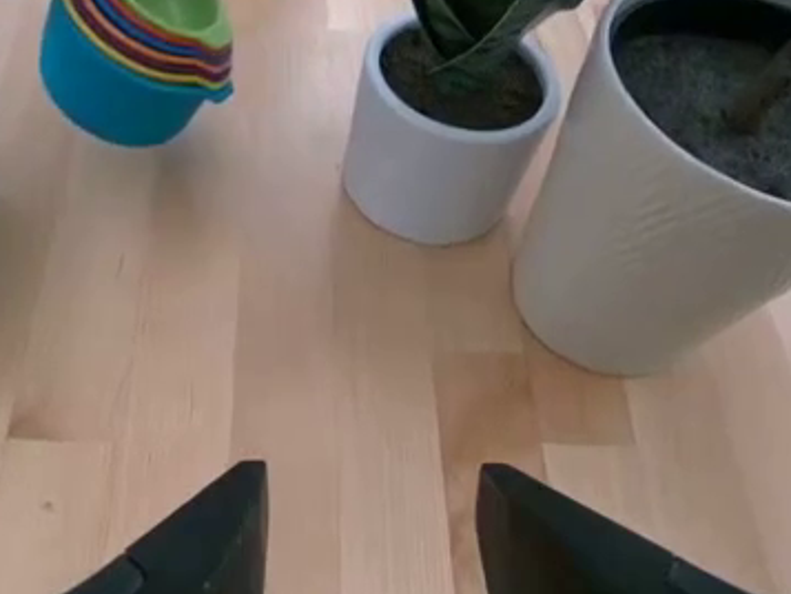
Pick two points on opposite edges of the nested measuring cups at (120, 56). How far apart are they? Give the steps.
Real size ≈ 8.5 cm
Edges: (40, 56), (231, 56)
Size in the image = 231 − 40 = 191 px
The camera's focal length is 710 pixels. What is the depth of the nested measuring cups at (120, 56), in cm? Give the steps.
Distance = focal length × real size ÷ size in the image = 710 × 8.5 ÷ 191 = 31.6 cm
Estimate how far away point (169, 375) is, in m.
0.326
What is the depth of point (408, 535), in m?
0.301
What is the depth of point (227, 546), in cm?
7.0
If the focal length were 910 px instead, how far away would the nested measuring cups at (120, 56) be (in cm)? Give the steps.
Distance = focal length × real size ÷ size in the image = 910 × 8.5 ÷ 191 = 40.5 cm
